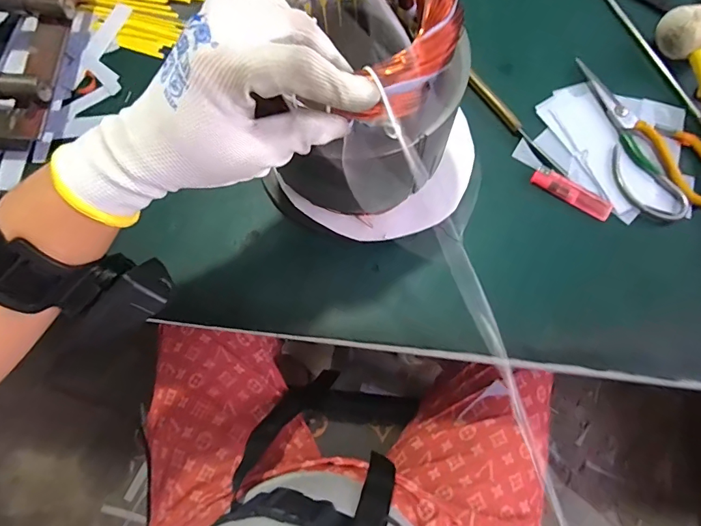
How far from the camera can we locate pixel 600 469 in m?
1.041

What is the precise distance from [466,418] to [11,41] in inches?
26.28

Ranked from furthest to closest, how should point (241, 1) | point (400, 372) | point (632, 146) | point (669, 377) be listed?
point (400, 372), point (632, 146), point (669, 377), point (241, 1)

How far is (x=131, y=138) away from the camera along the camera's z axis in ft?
0.716

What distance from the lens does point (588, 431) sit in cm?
105.7

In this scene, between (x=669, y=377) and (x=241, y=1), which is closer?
(x=241, y=1)

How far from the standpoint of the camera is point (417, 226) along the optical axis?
386mm

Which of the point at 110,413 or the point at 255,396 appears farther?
the point at 110,413

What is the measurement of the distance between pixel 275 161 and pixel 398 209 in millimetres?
184

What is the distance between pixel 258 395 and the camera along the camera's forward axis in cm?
58.8

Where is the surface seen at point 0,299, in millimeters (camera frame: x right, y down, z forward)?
(-182, 18, 242)

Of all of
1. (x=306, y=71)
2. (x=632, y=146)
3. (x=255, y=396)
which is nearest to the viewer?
(x=306, y=71)

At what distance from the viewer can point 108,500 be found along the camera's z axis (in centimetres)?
110.3

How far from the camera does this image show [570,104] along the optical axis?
41.6 cm

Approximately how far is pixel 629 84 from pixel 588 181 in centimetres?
13.0

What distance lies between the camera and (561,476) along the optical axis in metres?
1.052

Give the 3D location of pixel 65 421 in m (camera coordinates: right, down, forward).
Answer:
(-0.695, 0.385, 1.154)

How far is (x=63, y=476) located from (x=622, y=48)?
141.4 cm

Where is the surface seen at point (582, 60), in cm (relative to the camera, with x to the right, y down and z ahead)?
(25.0, -21.8, 42.6)

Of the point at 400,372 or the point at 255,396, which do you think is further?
the point at 400,372

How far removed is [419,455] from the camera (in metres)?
0.550

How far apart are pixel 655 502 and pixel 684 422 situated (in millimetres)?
204

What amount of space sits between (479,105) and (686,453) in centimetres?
109.5
